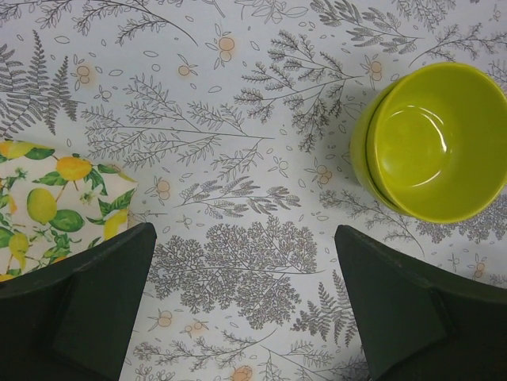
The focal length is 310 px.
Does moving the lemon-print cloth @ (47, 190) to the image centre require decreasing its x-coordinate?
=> no
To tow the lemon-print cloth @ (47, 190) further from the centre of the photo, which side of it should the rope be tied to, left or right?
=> left
